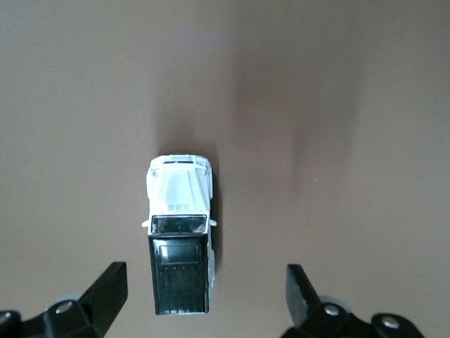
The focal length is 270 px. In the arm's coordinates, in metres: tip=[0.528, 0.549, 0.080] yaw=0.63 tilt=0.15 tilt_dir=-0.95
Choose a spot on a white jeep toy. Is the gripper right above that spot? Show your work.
White jeep toy: at (178, 232)
Spot straight below the gripper: (211, 235)
Error right in the image ≈ -0.022 m
Error up in the image ≈ 0.006 m
Image right, in the arm's axes = (cos(yaw), sin(yaw)) = (cos(0.63), sin(0.63)) = (0.808, 0.589)
Image up, in the arm's axes = (-sin(yaw), cos(yaw)) = (-0.589, 0.808)
Move = error right × image right + error up × image up = -0.022 × (0.808, 0.589) + 0.006 × (-0.589, 0.808) = (-0.021, -0.008) m
Goal = tip + move = (0.528, 0.549) + (-0.021, -0.008) = (0.507, 0.541) m
Distance to move = √((-0.021)² + (-0.008)²) = 0.022 m
Lined up (within 0.02 m)? 0.022 ≥ 0.02, so no
